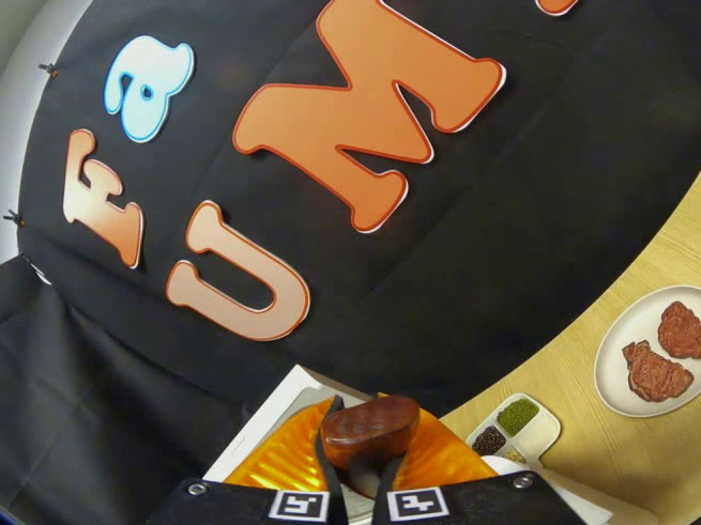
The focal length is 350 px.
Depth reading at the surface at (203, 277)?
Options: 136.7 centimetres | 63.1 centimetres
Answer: 63.1 centimetres
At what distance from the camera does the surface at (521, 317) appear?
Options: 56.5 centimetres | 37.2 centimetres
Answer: 56.5 centimetres
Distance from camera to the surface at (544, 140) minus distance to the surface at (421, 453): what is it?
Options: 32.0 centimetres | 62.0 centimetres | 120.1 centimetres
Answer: 32.0 centimetres
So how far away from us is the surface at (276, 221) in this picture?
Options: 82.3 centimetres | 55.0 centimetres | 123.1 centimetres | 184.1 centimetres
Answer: 55.0 centimetres
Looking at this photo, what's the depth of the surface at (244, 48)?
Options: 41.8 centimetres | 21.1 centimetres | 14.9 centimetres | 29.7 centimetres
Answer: 41.8 centimetres
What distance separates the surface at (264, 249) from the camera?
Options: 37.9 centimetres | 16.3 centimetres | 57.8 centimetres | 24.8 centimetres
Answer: 57.8 centimetres
